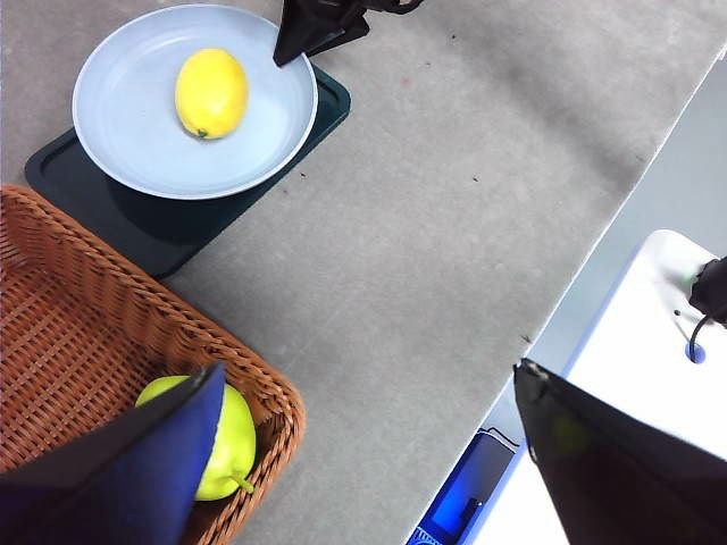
Give me the range from the camera to the point at x=94, y=134. [centimetres] -> 43 centimetres
Looking at this photo, would you say the green apple is nearer to the camera than the point at x=429, y=43? -> yep
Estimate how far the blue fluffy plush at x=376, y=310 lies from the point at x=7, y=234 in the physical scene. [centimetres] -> I can't see the blue fluffy plush here.
Please give distance of the wicker basket at x=68, y=329 from the point at x=360, y=362. [centimetres] -> 22 centimetres
Give the pixel coordinates of a lemon. -> x=212, y=92
Do you see a plate anywhere? -> yep
